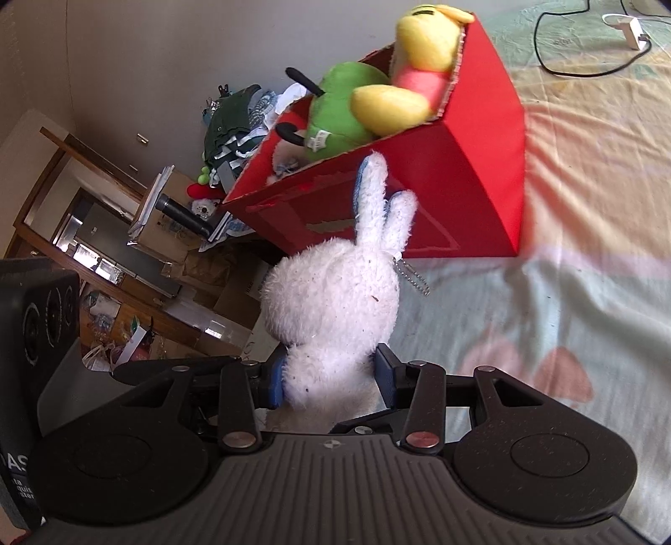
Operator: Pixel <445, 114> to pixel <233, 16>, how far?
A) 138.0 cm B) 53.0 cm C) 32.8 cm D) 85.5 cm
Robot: D) 85.5 cm
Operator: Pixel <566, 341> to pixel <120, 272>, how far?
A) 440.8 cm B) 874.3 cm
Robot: A) 440.8 cm
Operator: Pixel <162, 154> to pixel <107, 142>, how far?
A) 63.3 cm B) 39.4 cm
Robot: A) 63.3 cm
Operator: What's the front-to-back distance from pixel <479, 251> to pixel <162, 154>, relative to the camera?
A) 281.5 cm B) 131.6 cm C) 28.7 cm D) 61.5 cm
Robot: B) 131.6 cm
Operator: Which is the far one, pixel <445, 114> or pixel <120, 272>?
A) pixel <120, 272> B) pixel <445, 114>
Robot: A) pixel <120, 272>
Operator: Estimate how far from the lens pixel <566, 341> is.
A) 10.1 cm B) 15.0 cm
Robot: B) 15.0 cm
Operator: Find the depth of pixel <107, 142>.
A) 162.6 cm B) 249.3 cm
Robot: A) 162.6 cm
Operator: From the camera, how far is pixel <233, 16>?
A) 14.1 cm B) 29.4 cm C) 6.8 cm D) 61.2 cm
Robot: D) 61.2 cm
